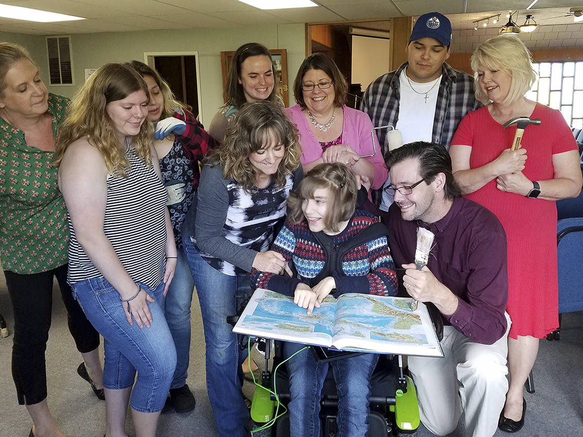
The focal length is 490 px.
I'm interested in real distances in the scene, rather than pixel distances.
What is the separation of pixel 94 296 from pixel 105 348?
1.15 feet

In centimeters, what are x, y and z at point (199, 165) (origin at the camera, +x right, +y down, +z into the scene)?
(-43, -25, 226)

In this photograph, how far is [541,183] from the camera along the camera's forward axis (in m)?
1.96

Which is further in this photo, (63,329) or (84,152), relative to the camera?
(63,329)

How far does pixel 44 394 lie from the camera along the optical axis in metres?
1.97

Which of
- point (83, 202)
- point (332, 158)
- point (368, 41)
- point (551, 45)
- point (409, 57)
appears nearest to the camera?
point (83, 202)

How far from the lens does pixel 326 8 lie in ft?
20.6

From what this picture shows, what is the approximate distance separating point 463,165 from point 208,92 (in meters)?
6.52

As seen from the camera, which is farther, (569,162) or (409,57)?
(409,57)

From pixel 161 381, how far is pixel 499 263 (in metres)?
1.27

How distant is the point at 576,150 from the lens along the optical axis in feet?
6.70

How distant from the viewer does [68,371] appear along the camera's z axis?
9.09 feet

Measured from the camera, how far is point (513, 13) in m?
7.92

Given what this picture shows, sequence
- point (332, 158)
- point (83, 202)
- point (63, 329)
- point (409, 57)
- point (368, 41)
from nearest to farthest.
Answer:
point (83, 202)
point (332, 158)
point (409, 57)
point (63, 329)
point (368, 41)

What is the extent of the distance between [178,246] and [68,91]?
7466 mm

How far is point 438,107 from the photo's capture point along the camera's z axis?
2453mm

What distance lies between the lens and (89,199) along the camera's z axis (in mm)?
1504

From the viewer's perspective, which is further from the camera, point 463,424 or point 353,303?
point 463,424

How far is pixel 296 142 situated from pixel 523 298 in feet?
3.76

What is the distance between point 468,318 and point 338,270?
48 centimetres

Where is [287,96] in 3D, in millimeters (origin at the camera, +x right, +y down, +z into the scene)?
(-68, -1936, 7759)

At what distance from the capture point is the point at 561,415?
2.35 meters

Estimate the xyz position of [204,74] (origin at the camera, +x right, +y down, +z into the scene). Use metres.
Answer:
(-1.42, -2.36, 7.98)
